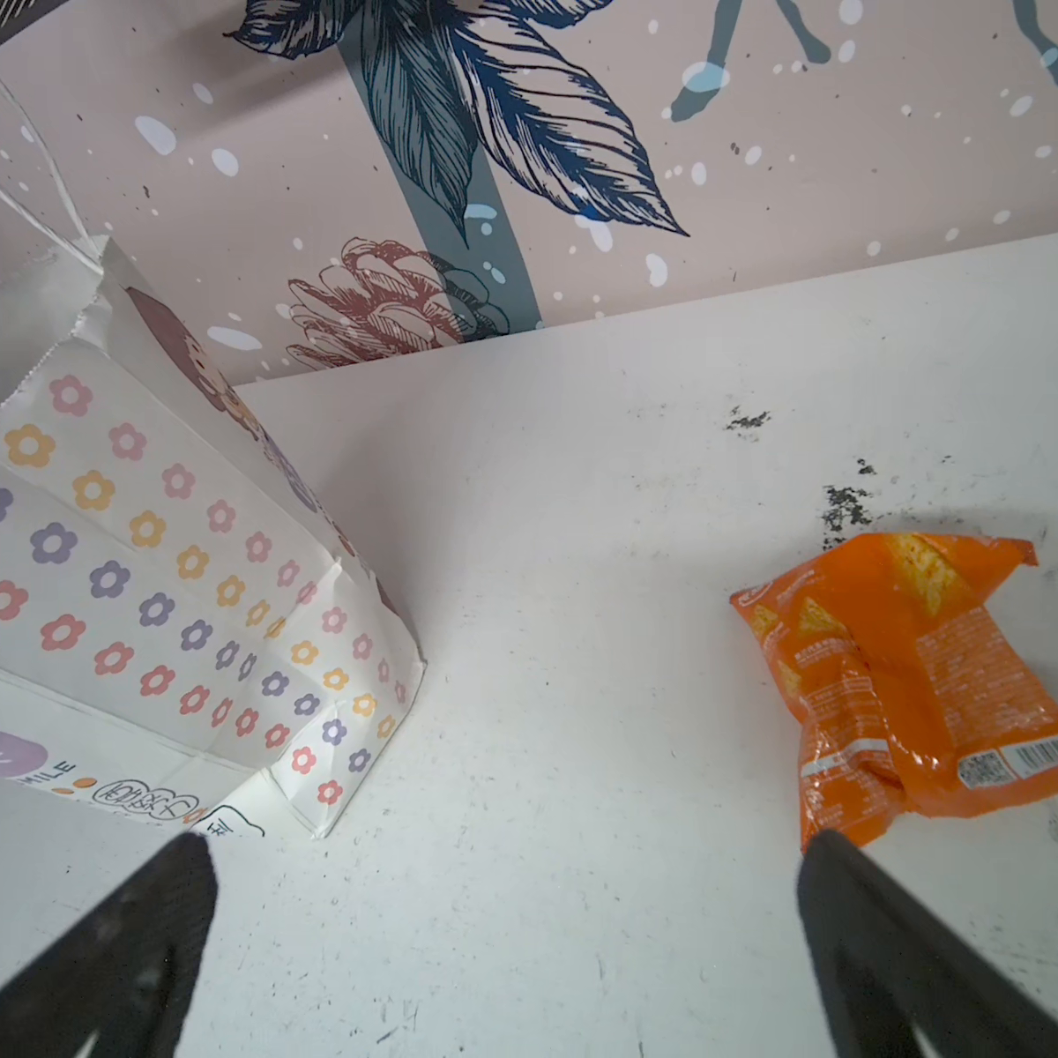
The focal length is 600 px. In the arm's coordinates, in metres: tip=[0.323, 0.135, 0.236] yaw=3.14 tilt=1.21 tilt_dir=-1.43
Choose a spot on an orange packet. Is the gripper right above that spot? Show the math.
Orange packet: pixel (936, 733)
Spot straight below the gripper: (691, 992)
Error right in the picture ≈ 0.114 m
Error up in the picture ≈ 0.067 m
Picture right, in the arm's axes = (cos(yaw), sin(yaw)) = (cos(3.14), sin(3.14)) = (-1.000, 0.002)
Picture up, in the arm's axes = (-sin(yaw), cos(yaw)) = (-0.002, -1.000)
Move = error right × picture right + error up × picture up = 0.114 × (-1.000, 0.002) + 0.067 × (-0.002, -1.000) = (-0.114, -0.067) m
Target = tip + move = (0.323, 0.135) + (-0.114, -0.067) = (0.209, 0.068) m
Length of the move = √((-0.114)² + (-0.067)²) = 0.132 m
Lined up (within 0.02 m)? 0.132 ≥ 0.02, so no
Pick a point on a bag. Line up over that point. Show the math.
Bag: pixel (119, 626)
Spot straight below the gripper: (691, 992)
Error right in the picture ≈ -0.169 m
Error up in the picture ≈ 0.098 m
Picture right, in the arm's axes = (cos(yaw), sin(yaw)) = (cos(3.14), sin(3.14)) = (-1.000, 0.002)
Picture up, in the arm's axes = (-sin(yaw), cos(yaw)) = (-0.002, -1.000)
Move = error right × picture right + error up × picture up = -0.169 × (-1.000, 0.002) + 0.098 × (-0.002, -1.000) = (0.169, -0.098) m
Target = tip + move = (0.323, 0.135) + (0.169, -0.098) = (0.492, 0.037) m
Length of the move = √(0.169² + (-0.098)²) = 0.195 m
Already lined up (within 0.02 m)? 0.195 ≥ 0.02, so no
